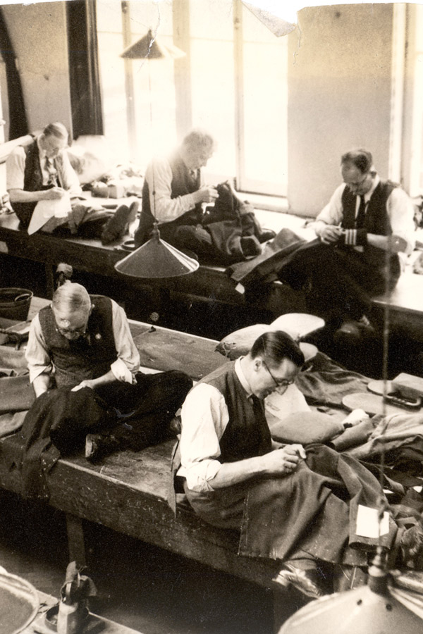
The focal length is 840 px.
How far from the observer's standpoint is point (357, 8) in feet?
24.5

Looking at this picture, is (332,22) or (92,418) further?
(332,22)

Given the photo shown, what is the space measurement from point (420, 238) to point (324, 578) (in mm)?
4182

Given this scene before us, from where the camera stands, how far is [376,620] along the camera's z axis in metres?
1.72

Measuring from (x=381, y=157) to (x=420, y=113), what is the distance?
510 millimetres

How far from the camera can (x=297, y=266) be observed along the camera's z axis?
6785mm

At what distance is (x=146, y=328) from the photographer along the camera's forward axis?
626 centimetres

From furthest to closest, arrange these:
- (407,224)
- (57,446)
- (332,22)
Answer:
(332,22)
(407,224)
(57,446)

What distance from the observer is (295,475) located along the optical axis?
3.86m

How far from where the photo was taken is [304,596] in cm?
379

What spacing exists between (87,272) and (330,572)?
513 centimetres

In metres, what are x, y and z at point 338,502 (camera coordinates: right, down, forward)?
(0.58, 0.85, 3.82)

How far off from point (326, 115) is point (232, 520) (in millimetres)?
4999

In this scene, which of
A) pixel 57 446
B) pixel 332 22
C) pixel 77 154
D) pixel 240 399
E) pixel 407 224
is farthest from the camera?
pixel 77 154

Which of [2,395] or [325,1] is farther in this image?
[2,395]

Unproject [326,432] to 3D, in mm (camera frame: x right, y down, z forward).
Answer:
(620, 624, 4496)

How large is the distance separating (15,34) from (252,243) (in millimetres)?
3677

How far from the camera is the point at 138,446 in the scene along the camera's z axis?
4.71 m

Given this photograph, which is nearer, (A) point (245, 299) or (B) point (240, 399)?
(B) point (240, 399)

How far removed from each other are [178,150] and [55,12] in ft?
12.0

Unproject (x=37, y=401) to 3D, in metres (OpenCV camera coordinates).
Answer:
(-1.00, 0.49, 4.79)

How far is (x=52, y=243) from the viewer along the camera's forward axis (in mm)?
8141

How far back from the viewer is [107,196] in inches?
364
